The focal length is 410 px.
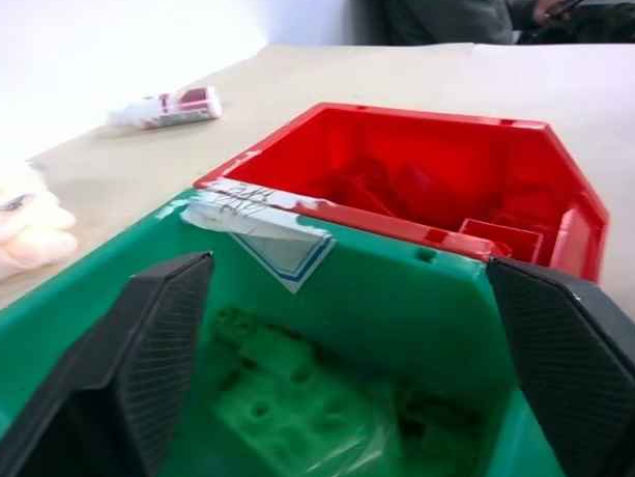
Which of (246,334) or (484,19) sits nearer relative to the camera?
(246,334)

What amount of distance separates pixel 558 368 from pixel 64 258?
33.2cm

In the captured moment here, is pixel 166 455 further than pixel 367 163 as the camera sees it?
No

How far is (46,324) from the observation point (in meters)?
0.153

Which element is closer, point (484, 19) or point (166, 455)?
point (166, 455)

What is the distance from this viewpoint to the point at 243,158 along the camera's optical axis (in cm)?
23.2

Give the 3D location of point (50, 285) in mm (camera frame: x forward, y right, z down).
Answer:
(157, -103, 18)

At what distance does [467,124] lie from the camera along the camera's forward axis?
0.227m

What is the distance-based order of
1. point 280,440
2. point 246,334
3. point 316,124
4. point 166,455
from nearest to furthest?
point 166,455, point 280,440, point 246,334, point 316,124

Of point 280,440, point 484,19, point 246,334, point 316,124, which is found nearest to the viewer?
point 280,440

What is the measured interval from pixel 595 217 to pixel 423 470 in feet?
0.491

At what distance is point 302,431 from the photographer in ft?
0.551

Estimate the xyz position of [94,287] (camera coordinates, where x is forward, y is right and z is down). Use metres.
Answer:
(0.166, -0.091, 0.020)

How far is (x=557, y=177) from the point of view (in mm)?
210

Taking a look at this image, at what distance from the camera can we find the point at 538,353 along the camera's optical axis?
0.077 m

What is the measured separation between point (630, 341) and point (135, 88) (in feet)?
2.107

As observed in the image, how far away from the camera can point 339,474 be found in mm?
154

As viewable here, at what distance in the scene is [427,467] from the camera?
15.3cm

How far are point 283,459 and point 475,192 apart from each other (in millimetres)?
176

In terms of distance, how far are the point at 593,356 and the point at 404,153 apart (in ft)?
0.671

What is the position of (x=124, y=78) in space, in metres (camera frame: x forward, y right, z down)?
(0.563, -0.266, -0.221)

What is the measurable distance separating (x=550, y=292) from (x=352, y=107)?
0.218 m

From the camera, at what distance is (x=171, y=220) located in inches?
7.53
